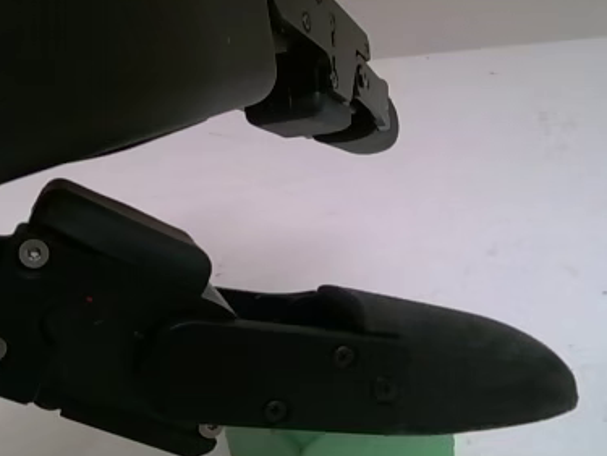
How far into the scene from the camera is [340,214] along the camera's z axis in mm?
329

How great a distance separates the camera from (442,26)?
20.02 inches

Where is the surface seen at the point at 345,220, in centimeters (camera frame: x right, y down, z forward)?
(2.0, -0.4, 32.2)

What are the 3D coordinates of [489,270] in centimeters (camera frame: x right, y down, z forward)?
(7.6, 1.8, 27.3)

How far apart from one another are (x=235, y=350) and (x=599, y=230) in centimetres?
24.1

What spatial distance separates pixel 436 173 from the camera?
0.347 metres

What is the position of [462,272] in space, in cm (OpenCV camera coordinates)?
(6.5, 1.9, 27.5)

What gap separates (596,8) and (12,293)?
493 mm

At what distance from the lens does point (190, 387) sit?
0.090 metres

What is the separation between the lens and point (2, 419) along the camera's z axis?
228 millimetres

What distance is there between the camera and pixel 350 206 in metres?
0.334

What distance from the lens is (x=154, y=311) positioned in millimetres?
87

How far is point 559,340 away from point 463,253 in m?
0.059

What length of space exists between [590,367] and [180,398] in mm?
180

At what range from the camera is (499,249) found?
0.934 ft

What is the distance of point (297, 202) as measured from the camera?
345 millimetres
